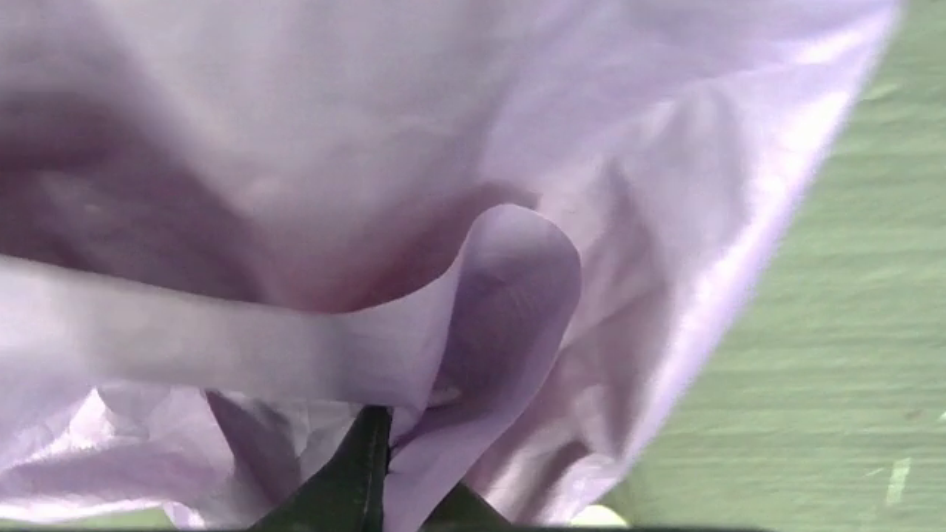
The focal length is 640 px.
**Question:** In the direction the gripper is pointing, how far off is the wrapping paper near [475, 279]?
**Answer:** 2.4 centimeters along the approach axis.

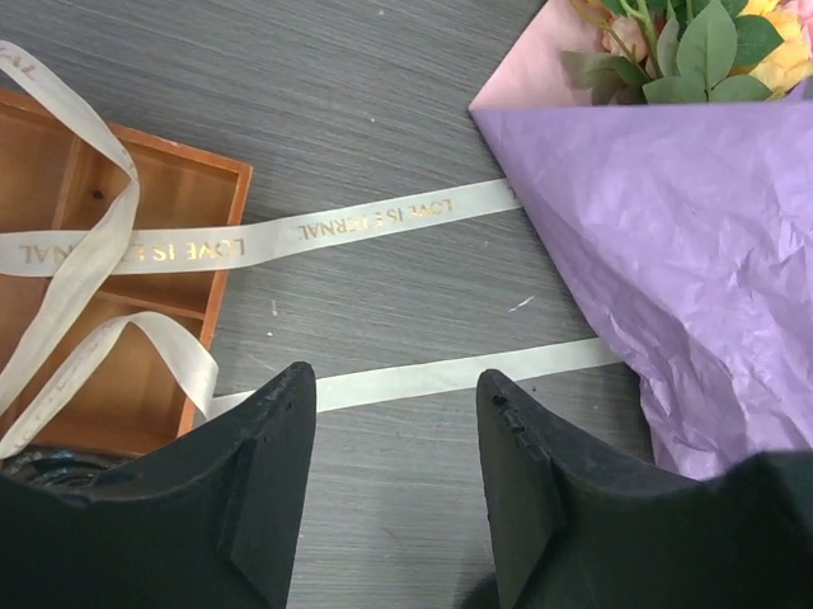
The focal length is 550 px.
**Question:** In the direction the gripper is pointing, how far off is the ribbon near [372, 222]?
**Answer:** 20.9 centimeters along the approach axis.

